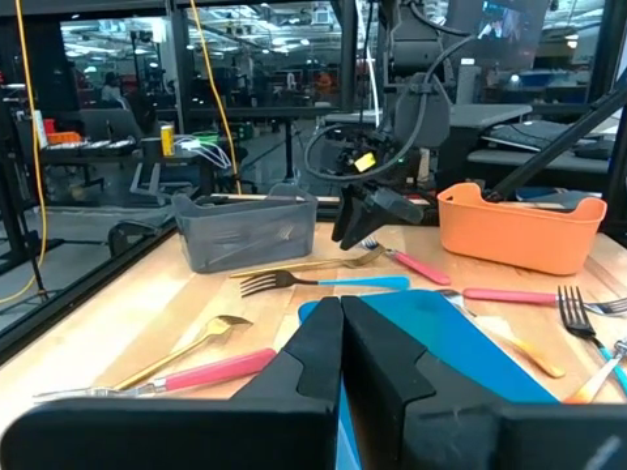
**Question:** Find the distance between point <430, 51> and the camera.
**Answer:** Approx. 515 mm.

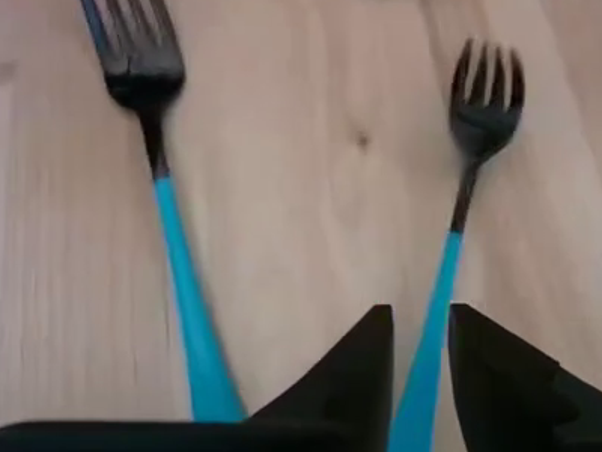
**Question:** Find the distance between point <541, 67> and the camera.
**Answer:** Approx. 165 mm.

